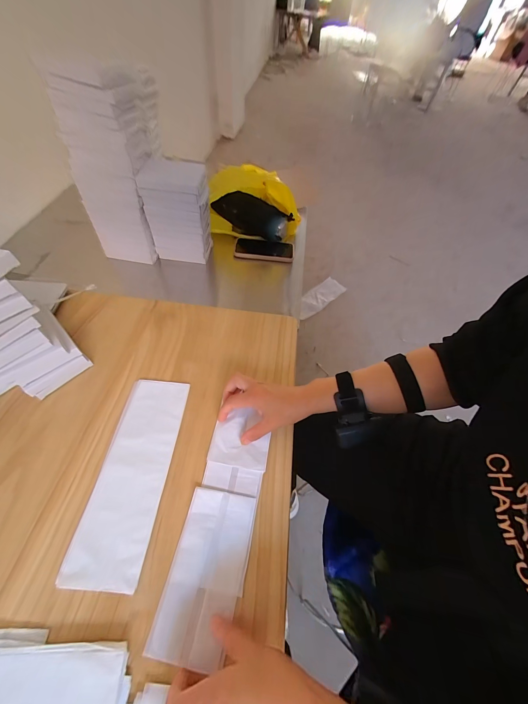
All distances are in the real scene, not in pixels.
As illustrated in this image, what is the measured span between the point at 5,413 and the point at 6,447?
56 mm

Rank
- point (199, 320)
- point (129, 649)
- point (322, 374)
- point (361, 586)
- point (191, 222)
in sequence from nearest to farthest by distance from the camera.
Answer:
1. point (129, 649)
2. point (361, 586)
3. point (199, 320)
4. point (191, 222)
5. point (322, 374)

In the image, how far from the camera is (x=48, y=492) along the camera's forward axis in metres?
0.334

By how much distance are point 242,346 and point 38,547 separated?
36.8cm

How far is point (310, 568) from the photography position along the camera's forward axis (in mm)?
712

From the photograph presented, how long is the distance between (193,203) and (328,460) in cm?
57.0

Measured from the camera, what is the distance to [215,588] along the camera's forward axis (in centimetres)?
28.7

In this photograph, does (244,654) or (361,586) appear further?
(361,586)

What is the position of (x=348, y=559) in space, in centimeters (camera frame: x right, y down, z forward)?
(12.2, 29.9, 37.1)

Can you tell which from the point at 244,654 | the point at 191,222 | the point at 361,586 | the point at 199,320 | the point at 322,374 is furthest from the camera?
the point at 322,374

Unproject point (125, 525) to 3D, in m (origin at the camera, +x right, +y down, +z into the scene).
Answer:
(-0.168, 0.210, 0.313)

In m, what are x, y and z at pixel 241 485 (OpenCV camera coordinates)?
(-0.030, 0.180, 0.348)

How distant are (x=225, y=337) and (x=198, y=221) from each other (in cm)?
30.4

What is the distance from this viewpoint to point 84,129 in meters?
0.471

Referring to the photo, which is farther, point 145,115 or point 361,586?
point 145,115

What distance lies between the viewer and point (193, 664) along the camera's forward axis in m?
0.253

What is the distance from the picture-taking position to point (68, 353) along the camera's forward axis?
0.385 m

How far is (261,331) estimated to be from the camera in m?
0.495

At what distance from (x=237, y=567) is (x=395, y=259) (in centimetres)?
177.2

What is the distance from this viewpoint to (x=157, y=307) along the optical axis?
1.700 ft

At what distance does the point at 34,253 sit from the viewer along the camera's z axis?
2.188ft

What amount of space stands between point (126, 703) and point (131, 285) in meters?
0.720

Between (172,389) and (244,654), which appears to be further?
(172,389)
